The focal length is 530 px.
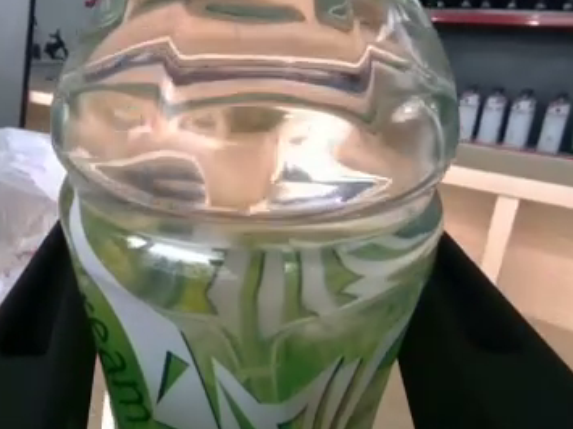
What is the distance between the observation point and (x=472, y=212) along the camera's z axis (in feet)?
2.115

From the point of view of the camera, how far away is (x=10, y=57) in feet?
2.615

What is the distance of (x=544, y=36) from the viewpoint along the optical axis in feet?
6.679

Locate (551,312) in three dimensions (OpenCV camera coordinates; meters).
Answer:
(0.283, 0.107, 0.622)

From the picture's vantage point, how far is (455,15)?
201.7 centimetres

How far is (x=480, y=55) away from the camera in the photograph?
7.051ft

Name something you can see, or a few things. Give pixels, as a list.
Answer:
- bottle [254, 249]

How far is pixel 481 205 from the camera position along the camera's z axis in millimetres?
642

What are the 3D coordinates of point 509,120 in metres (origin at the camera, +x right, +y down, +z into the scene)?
(0.782, -0.338, 2.030)

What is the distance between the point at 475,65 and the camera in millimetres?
2165

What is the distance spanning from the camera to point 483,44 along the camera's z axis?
2.129m
